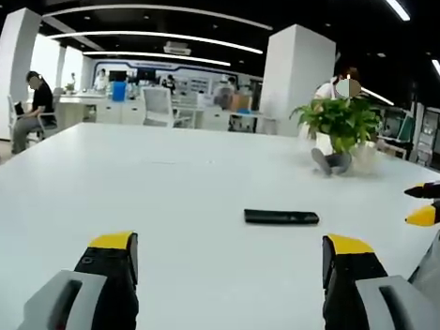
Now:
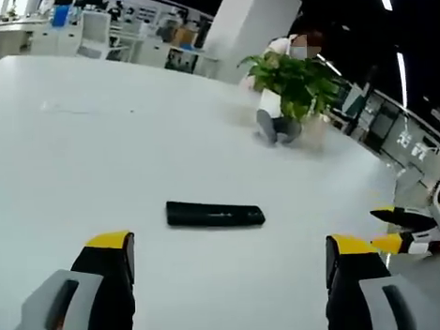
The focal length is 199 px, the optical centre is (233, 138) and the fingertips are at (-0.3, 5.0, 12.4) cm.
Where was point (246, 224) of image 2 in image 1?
[305, 223]
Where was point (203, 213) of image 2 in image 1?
[271, 216]
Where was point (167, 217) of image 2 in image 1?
[244, 218]
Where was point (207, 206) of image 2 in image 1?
[274, 212]
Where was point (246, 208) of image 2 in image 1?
[305, 213]
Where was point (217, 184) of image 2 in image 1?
[282, 202]
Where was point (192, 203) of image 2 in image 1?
[263, 210]
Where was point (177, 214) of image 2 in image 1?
[252, 217]
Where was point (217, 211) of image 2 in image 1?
[282, 215]
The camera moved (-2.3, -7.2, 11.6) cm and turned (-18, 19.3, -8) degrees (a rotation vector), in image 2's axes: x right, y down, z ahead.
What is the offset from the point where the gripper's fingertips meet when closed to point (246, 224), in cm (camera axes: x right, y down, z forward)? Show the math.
Same point in image 1: (305, 223)
Lens distortion: too large to triangulate
Estimated depth: about 27.7 cm
Right of the camera: about 2.0 cm
Down from the camera: about 12.9 cm
From the fingertips = (right, down, depth) - fingertips = (2.0, 12.9, 27.7) - (-0.3, 5.0, 12.4) = (2.3, 7.9, 15.3) cm
Between the fingers? no
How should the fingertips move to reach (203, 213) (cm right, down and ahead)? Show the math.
Same point in image 1: (271, 216)
Lens distortion: small
With the camera's turn undone = (271, 216) rotated by (18, -19.3, 8) degrees = (196, 149)
Parallax in y = 149 - 213 = -64 px
Pixels from centre = 149 - 138 = 11 px
Depth = (focal length * move down - pixels from centre * move ahead) / parallax = (199 * (-7.2) - 11 * 11.6) / (-64) = (-1432.8 - 127.6) / (-64) = -1560.4 / (-64) = 24.4 cm
Right of the camera: about -3.9 cm
Down from the camera: about 9.8 cm
From the fingertips = (right, down, depth) - fingertips = (-3.9, 9.8, 24.4) - (-0.3, 5.0, 12.4) = (-3.6, 4.8, 12.0) cm
Between the fingers? no
